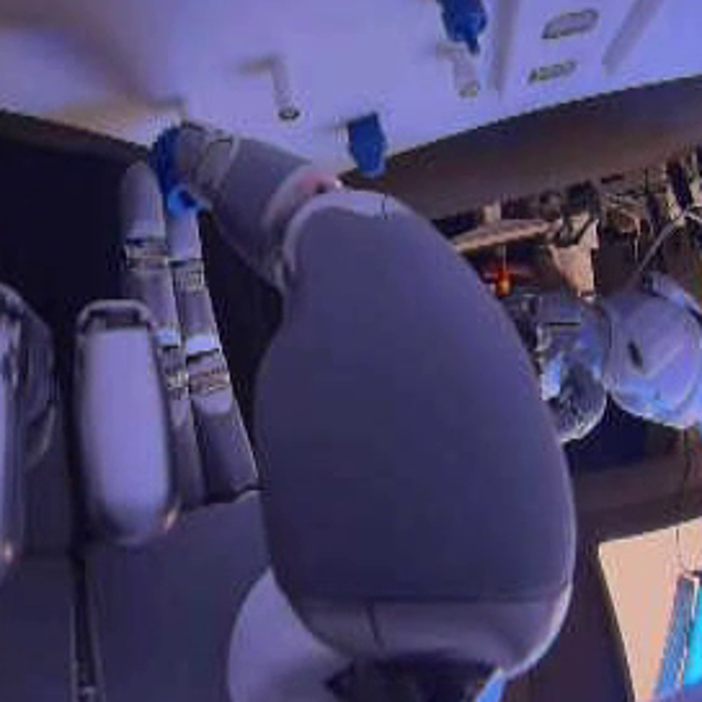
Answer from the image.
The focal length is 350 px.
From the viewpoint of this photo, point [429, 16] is 10.1 cm away.
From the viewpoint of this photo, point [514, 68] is 13.2 cm away.
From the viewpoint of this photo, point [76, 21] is 5.4 cm away.
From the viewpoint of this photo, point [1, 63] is 4.9 cm away.
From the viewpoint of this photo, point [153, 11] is 6.5 cm away.
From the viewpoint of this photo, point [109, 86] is 8.3 cm away.
